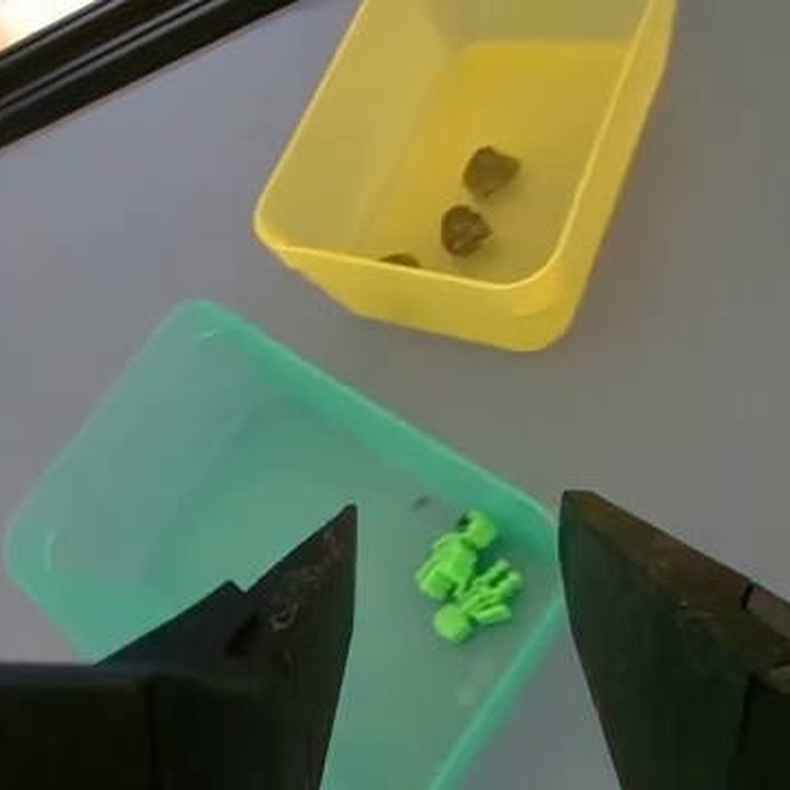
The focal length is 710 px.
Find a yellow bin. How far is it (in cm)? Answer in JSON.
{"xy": [518, 77], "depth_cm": 34.6}
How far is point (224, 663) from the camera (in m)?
0.06
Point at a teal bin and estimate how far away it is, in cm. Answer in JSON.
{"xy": [227, 448], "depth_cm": 32.4}
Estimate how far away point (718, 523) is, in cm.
24.2
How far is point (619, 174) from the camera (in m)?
0.29
